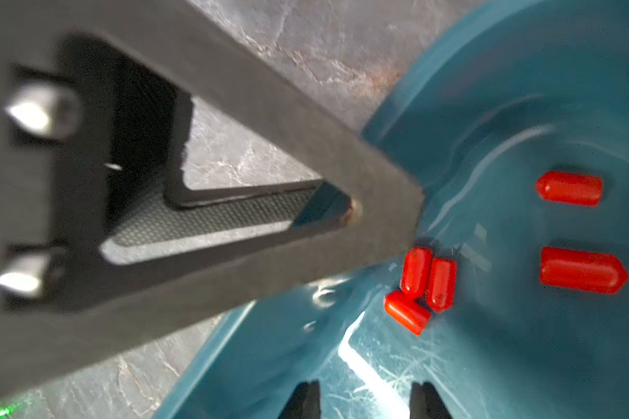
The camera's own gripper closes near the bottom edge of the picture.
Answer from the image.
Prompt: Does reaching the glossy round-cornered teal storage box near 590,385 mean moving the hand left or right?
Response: Right

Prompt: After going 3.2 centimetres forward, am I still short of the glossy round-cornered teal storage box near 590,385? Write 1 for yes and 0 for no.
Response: 0

